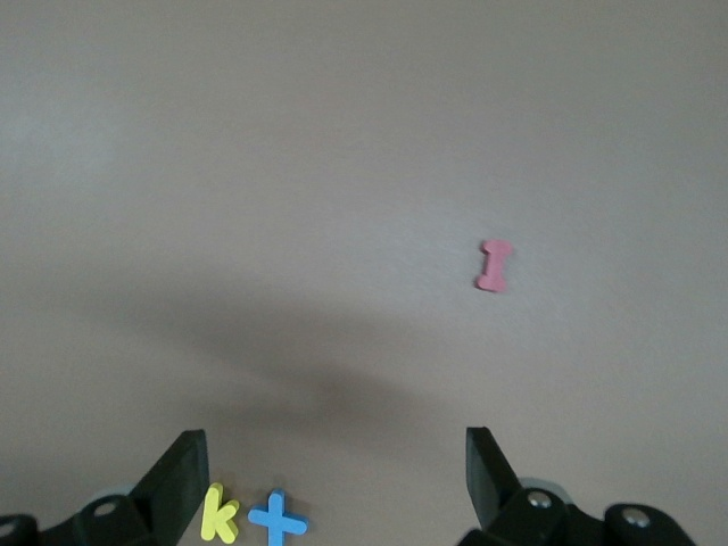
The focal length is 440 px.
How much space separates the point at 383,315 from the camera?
0.282 m

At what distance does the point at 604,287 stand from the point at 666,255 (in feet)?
0.146

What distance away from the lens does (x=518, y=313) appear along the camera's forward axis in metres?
0.280

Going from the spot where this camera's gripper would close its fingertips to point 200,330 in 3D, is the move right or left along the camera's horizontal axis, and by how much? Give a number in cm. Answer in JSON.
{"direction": "left", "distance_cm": 9.6}

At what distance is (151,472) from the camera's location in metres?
0.120

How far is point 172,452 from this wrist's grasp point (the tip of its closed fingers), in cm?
5.8

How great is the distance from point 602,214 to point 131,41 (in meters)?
0.329

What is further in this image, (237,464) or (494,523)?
(237,464)

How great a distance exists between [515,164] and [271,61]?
17.3cm

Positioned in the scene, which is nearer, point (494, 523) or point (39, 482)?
point (494, 523)

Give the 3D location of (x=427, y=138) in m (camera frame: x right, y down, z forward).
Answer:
(0.039, -0.088, 0.284)

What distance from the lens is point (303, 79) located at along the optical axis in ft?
0.941

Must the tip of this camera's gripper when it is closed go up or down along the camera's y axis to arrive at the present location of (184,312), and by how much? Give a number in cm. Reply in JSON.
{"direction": "up", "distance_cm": 3.5}

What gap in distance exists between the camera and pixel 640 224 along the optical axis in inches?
11.02

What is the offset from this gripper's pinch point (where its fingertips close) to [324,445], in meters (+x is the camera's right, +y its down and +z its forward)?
(-0.016, 0.049, 0.117)

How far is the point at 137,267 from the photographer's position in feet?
0.938

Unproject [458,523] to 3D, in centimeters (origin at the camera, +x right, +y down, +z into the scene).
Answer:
(5.9, 15.8, 27.7)

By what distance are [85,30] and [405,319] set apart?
285 millimetres

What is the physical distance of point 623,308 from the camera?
279mm

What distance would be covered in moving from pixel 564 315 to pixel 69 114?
349 millimetres

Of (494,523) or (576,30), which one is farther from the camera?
(576,30)

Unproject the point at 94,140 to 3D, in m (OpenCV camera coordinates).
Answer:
(-0.179, -0.089, 0.288)

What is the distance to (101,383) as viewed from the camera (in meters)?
0.284

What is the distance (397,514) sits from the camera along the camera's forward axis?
0.278 metres

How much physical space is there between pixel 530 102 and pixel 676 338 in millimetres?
177
